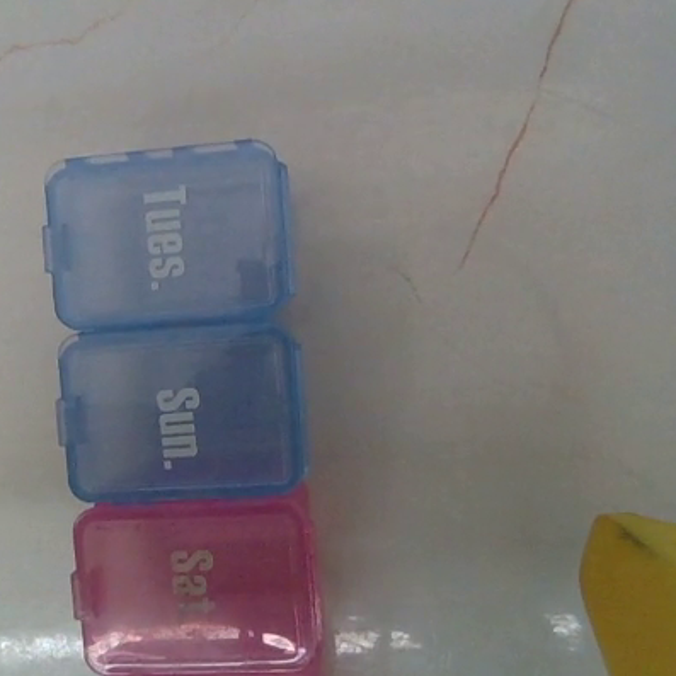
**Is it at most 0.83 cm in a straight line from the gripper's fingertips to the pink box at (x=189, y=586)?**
nope

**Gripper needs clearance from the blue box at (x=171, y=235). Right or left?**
right

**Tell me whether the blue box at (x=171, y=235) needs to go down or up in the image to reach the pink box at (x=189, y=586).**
down

